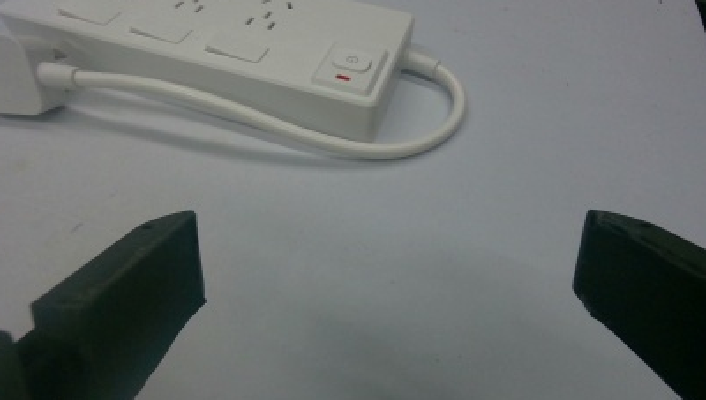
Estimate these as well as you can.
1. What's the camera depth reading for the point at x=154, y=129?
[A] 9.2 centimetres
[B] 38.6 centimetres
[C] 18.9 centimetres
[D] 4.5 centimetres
[C] 18.9 centimetres
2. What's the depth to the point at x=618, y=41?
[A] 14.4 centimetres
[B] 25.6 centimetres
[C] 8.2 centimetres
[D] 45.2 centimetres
[B] 25.6 centimetres
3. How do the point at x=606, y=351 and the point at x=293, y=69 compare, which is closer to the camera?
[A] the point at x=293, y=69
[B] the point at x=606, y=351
[B] the point at x=606, y=351
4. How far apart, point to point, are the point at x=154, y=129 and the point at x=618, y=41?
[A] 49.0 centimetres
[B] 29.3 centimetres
[B] 29.3 centimetres
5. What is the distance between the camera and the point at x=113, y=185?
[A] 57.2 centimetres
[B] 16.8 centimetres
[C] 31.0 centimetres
[B] 16.8 centimetres
